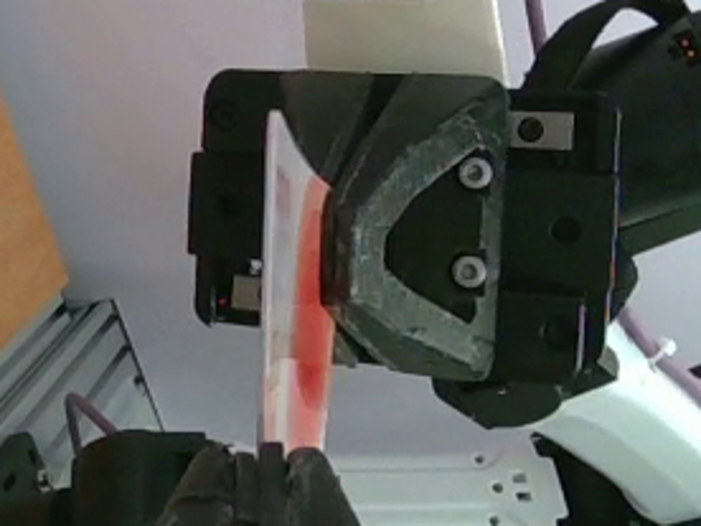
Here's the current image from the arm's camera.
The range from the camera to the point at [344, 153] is 185 millimeters.
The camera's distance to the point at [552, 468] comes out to 558 millimeters.
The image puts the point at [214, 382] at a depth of 865 millimeters.
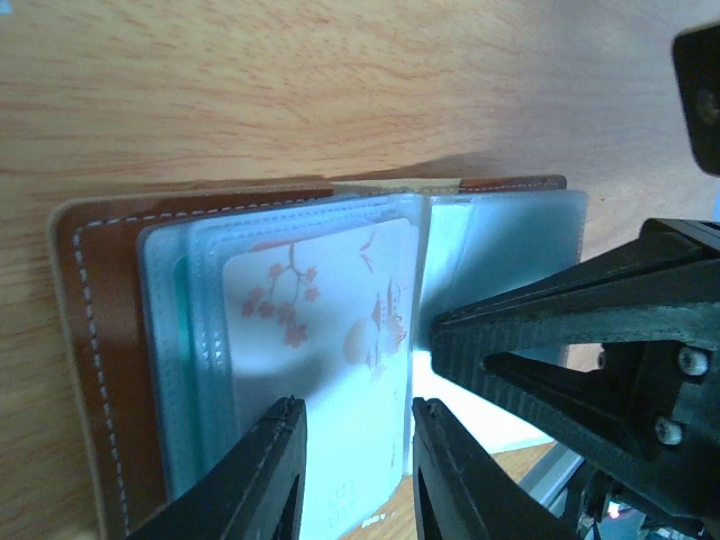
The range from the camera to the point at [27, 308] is 69 millimeters.
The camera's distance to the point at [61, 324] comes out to 73 millimeters.
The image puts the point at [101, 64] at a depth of 69 millimeters.
